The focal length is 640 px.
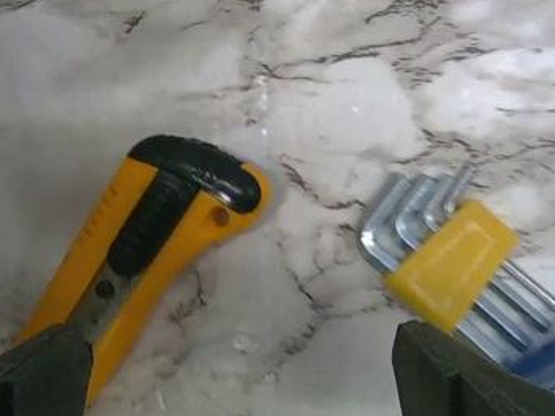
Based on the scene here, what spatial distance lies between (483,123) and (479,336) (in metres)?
0.059

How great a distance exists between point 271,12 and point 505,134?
2.83 inches

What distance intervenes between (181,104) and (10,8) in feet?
0.192

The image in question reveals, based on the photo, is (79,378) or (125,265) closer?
(79,378)

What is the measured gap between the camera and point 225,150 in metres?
0.183

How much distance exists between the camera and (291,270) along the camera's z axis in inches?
7.25

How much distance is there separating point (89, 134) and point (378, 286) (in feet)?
0.314

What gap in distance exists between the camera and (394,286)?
0.172 meters

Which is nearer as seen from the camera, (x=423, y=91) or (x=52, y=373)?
(x=52, y=373)

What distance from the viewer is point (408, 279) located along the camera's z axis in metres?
0.170

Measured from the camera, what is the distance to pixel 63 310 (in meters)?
0.179

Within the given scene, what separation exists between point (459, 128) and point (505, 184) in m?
0.020

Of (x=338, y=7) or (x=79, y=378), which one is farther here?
(x=338, y=7)

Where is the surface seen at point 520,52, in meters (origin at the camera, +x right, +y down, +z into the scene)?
(0.064, -0.041, 0.171)

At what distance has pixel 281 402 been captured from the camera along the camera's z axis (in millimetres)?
188

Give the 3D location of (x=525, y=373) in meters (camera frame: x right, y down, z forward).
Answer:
(0.067, 0.045, 0.168)

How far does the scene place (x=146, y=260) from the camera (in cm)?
17.2

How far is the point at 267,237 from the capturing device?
0.184m

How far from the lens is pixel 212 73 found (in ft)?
0.597

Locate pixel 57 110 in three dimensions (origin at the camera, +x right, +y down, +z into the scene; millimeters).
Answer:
(-66, -29, 189)
